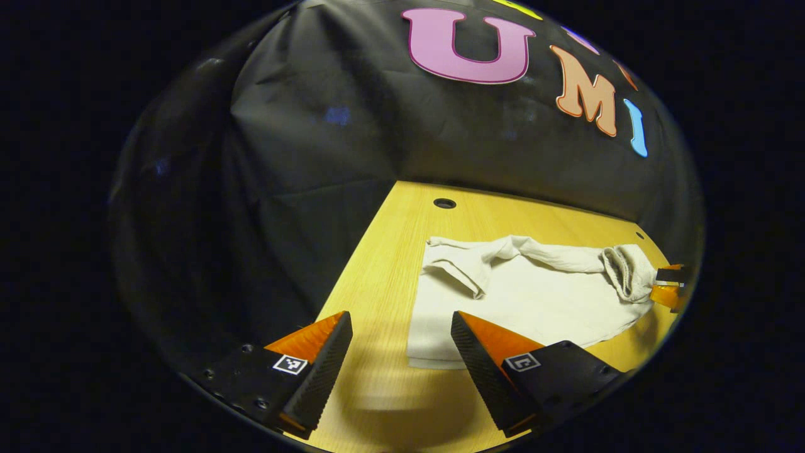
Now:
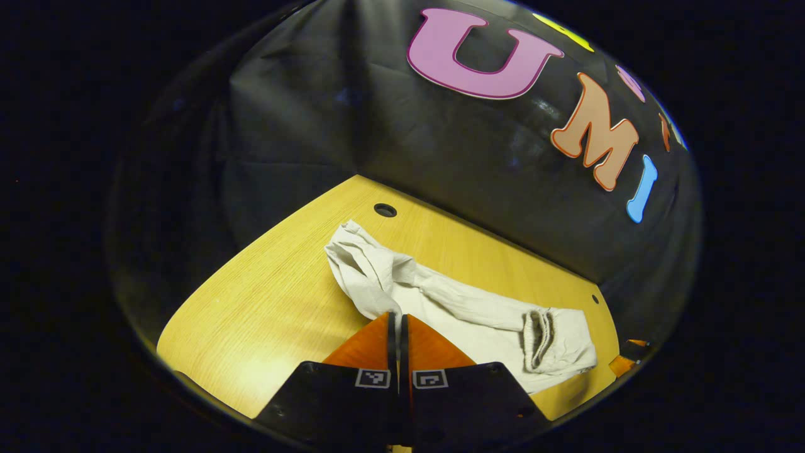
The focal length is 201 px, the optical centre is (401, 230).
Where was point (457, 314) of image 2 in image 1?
[556, 267]
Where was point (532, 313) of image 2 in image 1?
[606, 252]
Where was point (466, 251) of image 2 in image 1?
[530, 220]
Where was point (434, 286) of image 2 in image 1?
[531, 248]
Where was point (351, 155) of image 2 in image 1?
[388, 163]
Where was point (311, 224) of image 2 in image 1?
[395, 232]
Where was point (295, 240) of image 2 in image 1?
[391, 249]
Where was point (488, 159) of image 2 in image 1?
[515, 135]
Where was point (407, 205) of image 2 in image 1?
[458, 194]
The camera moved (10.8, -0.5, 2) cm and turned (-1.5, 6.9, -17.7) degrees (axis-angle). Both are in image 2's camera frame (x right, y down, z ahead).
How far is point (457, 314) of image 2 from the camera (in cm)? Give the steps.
Match in image 1: (556, 267)
Lens distortion: too large to triangulate
Depth ≈ 24.9 cm
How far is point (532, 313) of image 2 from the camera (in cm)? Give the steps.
Match in image 1: (606, 252)
Lens distortion: too large to triangulate
Depth ≈ 25.5 cm
